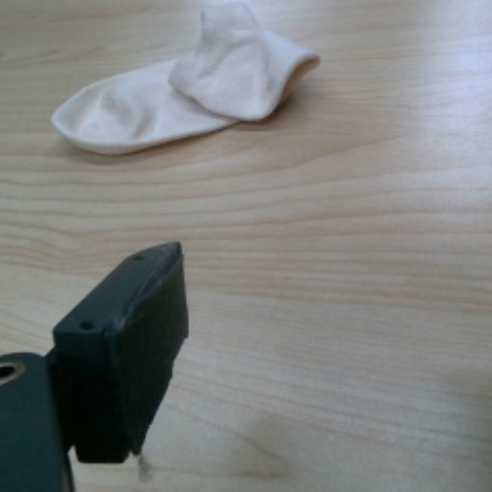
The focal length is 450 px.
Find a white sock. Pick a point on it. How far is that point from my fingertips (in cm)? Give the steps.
Where the fingertips would meet: pixel (342, 271), depth ~ 11.2 cm
White sock: pixel (171, 101), depth ~ 23.8 cm
Ahead = object depth - fingertip depth = 23.8 - 11.2 = 12.6 cm
Right of the fingertips ~ -8.1 cm
Down from the fingertips ~ -8.4 cm
Straight-line distance = sqrt(ahead**2 + right**2 + down**2) = sqrt(12.6**2 + (-8.1)**2 + (-8.4)**2) = 17.2 cm
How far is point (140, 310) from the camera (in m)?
0.074
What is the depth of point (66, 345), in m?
0.065
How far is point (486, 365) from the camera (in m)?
0.119
